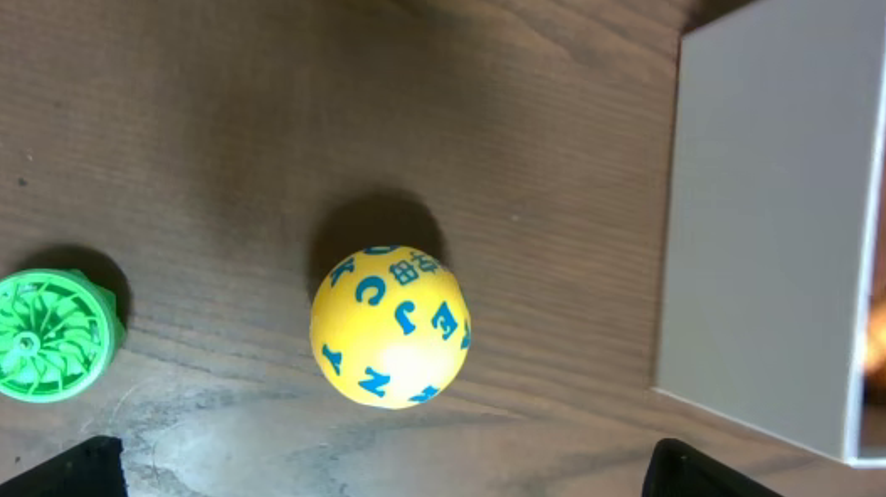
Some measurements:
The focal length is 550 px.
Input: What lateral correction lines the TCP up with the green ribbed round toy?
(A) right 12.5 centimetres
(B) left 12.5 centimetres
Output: B
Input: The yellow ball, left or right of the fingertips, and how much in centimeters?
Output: Right 0.6 centimetres
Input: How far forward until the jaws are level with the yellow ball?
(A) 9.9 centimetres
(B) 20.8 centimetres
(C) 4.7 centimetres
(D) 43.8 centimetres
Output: A
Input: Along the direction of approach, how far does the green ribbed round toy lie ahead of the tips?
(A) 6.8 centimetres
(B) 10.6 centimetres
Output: B
